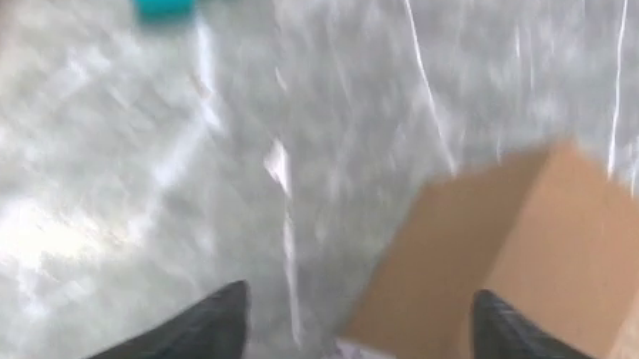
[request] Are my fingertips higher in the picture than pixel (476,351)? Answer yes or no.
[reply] yes
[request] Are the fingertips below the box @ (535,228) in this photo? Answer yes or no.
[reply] yes
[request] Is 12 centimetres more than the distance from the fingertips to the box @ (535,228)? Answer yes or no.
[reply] yes
